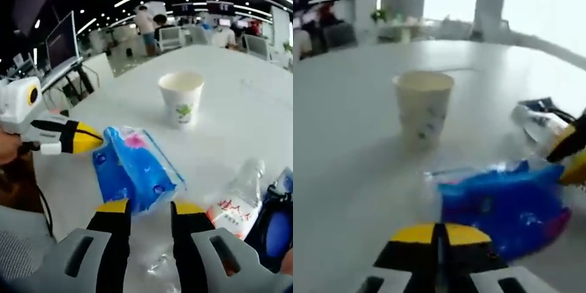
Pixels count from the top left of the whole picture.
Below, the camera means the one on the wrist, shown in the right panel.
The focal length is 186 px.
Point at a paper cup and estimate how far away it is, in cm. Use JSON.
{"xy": [424, 106], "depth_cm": 19.4}
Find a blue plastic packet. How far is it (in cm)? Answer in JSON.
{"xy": [510, 207], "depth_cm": 12.9}
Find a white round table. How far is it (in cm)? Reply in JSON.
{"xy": [326, 158], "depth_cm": 20.2}
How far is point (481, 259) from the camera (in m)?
0.068
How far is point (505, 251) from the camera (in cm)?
12.0
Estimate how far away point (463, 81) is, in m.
0.447
